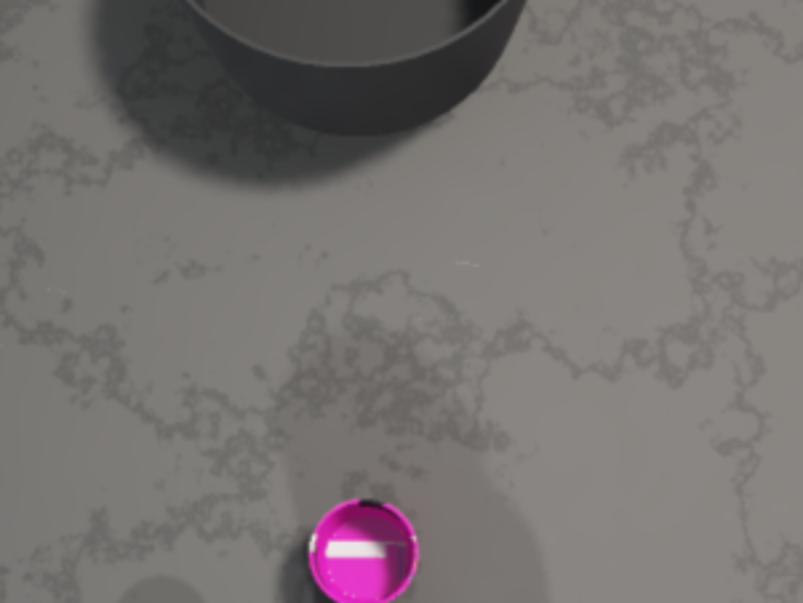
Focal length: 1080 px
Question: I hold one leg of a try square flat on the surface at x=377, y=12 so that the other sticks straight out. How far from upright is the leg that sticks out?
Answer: approximately 0 degrees

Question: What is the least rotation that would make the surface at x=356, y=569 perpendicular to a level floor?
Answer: approximately 90 degrees

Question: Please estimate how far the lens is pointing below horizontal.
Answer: approximately 72 degrees

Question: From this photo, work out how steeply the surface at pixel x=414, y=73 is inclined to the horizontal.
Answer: approximately 87 degrees

